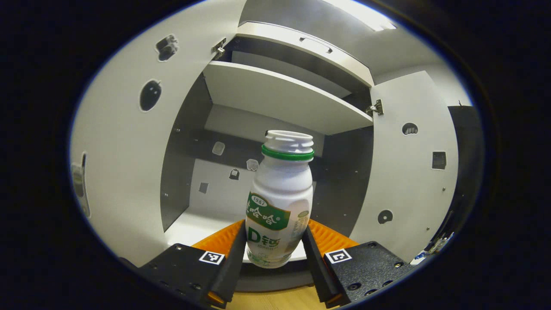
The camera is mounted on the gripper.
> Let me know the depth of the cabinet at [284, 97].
approx. 334 millimetres
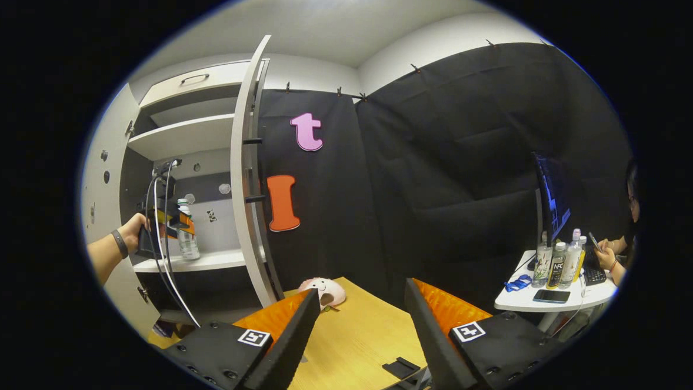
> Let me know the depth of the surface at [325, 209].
approx. 1124 millimetres
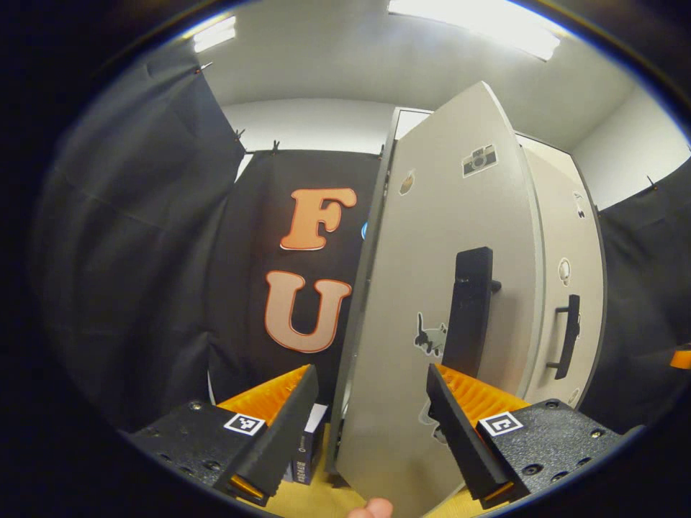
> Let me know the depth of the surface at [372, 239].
approx. 347 millimetres
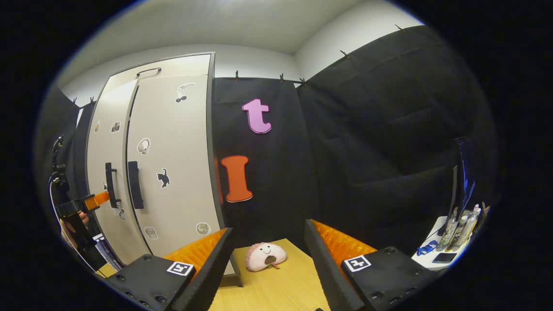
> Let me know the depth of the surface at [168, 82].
approx. 431 millimetres
